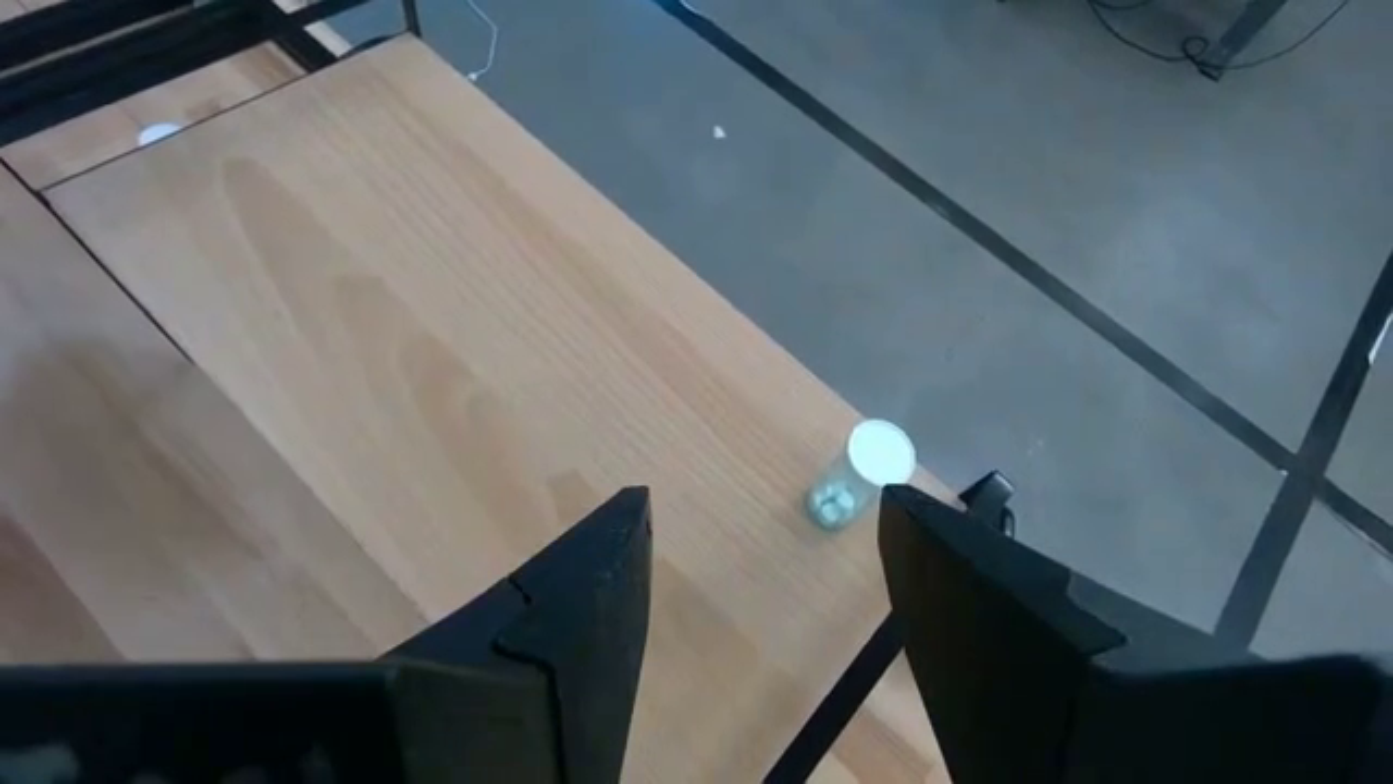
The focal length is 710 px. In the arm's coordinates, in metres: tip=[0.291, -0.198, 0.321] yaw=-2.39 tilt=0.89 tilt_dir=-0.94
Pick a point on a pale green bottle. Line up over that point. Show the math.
Pale green bottle: at (858, 475)
Spot straight below the gripper: (669, 680)
Gap right in the picture ≈ 0.062 m
Gap up in the picture ≈ 0.063 m
Picture right, in the arm's axes = (cos(yaw), sin(yaw)) = (cos(-2.39), sin(-2.39)) = (-0.731, -0.683)
Picture up, in the arm's axes = (-sin(yaw), cos(yaw)) = (0.683, -0.731)
Move = gap right * picture right + gap up * picture up = 0.062 * (-0.731, -0.683) + 0.063 * (0.683, -0.731) = (-0.002, -0.088) m
New position = tip + move = (0.291, -0.198) + (-0.002, -0.088) = (0.289, -0.286) m
Length of the move = sqrt((-0.002)^2 + (-0.088)^2) = 0.088 m
Lined up before the move (within 0.02 m)? 0.088 >= 0.02, so no
